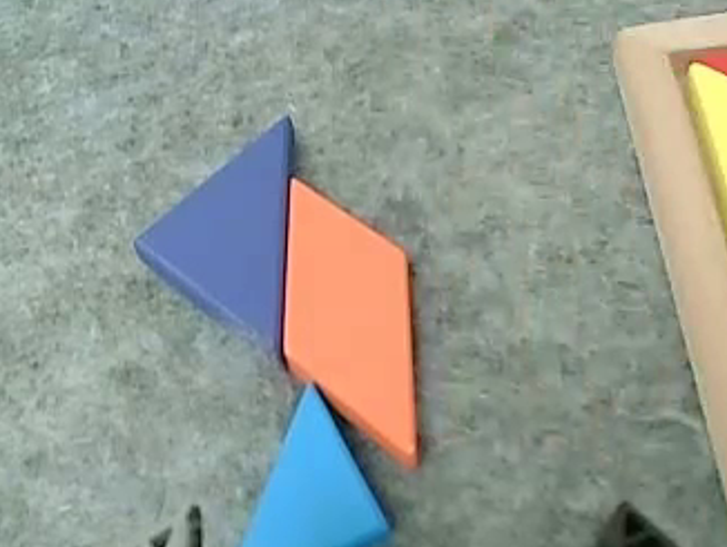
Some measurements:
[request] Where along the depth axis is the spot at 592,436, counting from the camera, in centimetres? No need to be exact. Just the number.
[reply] 19
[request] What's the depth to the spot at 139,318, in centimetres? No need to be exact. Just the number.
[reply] 22
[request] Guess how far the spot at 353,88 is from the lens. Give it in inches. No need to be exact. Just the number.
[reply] 10
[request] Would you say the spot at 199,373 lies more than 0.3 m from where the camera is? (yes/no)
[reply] No.
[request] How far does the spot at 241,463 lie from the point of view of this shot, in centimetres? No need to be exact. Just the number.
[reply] 19
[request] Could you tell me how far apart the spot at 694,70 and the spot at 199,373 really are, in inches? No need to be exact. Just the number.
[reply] 5
